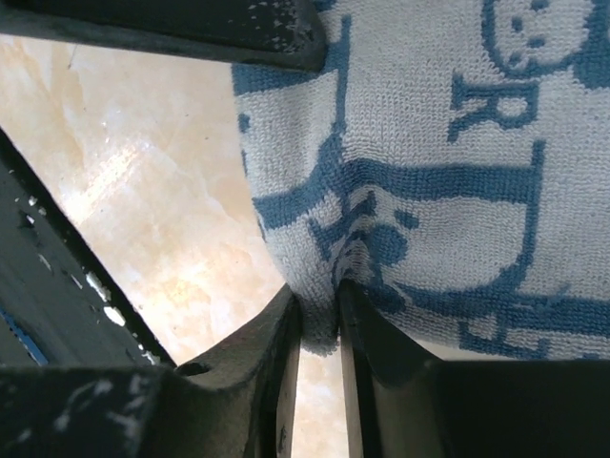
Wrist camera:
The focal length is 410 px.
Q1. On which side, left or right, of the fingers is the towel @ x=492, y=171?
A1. Right.

